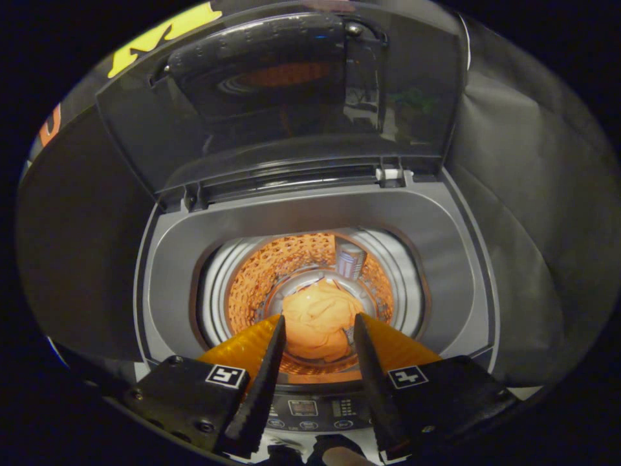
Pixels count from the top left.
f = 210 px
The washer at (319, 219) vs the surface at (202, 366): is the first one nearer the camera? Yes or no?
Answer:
no
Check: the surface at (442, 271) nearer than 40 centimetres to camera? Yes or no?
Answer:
yes
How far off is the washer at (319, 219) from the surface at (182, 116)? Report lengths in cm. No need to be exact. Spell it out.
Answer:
nineteen centimetres
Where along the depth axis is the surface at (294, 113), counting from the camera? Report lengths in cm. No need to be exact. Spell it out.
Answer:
fifteen centimetres
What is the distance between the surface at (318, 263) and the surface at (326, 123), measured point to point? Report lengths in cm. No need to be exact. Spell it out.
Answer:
nineteen centimetres
